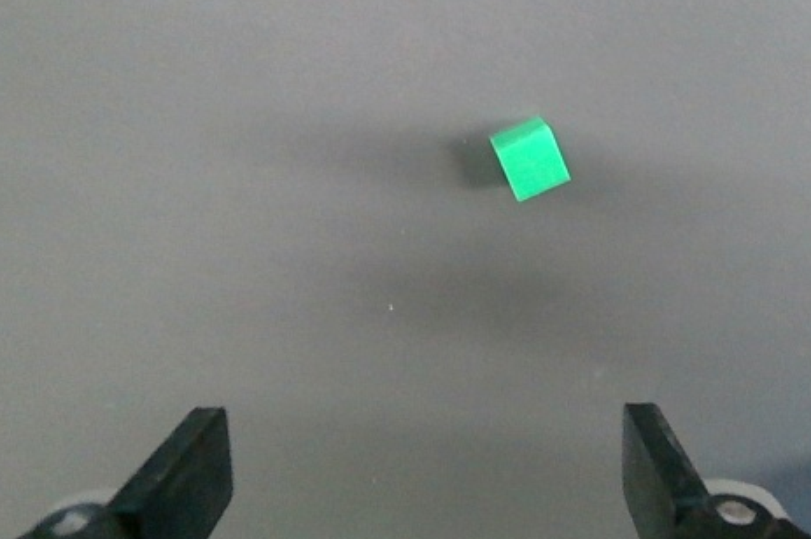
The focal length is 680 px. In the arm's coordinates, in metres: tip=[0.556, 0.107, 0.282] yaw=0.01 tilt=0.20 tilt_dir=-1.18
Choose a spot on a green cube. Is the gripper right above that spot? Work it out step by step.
Green cube: pixel (526, 147)
Spot straight below the gripper: (420, 170)
Error right in the image ≈ 0.063 m
Error up in the image ≈ 0.020 m
Image right, in the arm's axes = (cos(yaw), sin(yaw)) = (cos(0.01), sin(0.01)) = (1.000, 0.010)
Image up, in the arm's axes = (-sin(yaw), cos(yaw)) = (-0.010, 1.000)
Move = error right * image right + error up * image up = 0.063 * (1.000, 0.010) + 0.020 * (-0.010, 1.000) = (0.063, 0.021) m
Goal = tip + move = (0.556, 0.107) + (0.063, 0.021) = (0.619, 0.128) m
Length of the move = sqrt(0.063^2 + 0.021^2) = 0.066 m
Lined up (within 0.02 m)? 0.066 >= 0.02, so no
